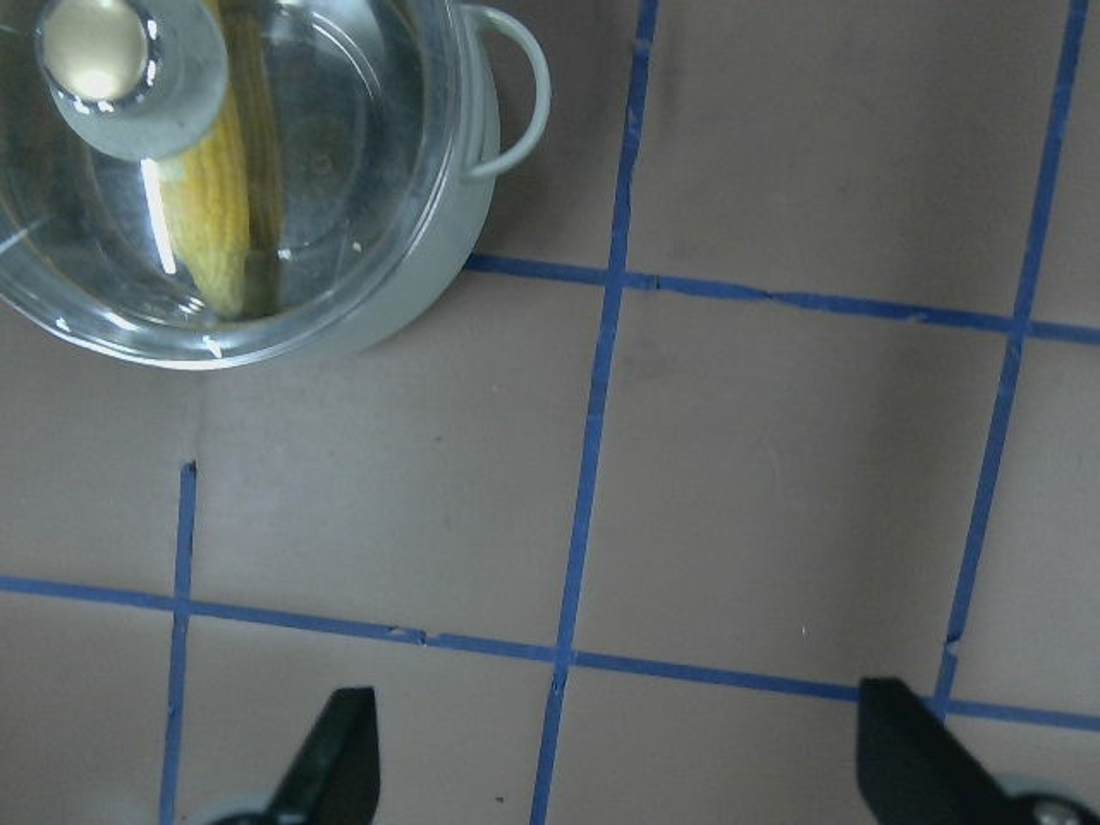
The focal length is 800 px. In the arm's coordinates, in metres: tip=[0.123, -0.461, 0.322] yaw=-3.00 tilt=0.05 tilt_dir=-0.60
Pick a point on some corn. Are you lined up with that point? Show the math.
Corn: pixel (219, 188)
Where the gripper would land: (593, 463)
Gap right in the picture ≈ -0.181 m
Gap up in the picture ≈ 0.152 m
Picture right, in the arm's axes = (cos(yaw), sin(yaw)) = (cos(-3.00), sin(-3.00)) = (-0.990, -0.141)
Picture up, in the arm's axes = (-sin(yaw), cos(yaw)) = (0.141, -0.990)
Move = gap right · picture right + gap up · picture up = -0.181 · (-0.990, -0.141) + 0.152 · (0.141, -0.990) = (0.201, -0.125) m
Target = tip + move = (0.123, -0.461) + (0.201, -0.125) = (0.324, -0.586) m
Distance to move = √(0.201² + (-0.125)²) = 0.237 m
Lined up (within 0.02 m)? 0.237 ≥ 0.02, so no
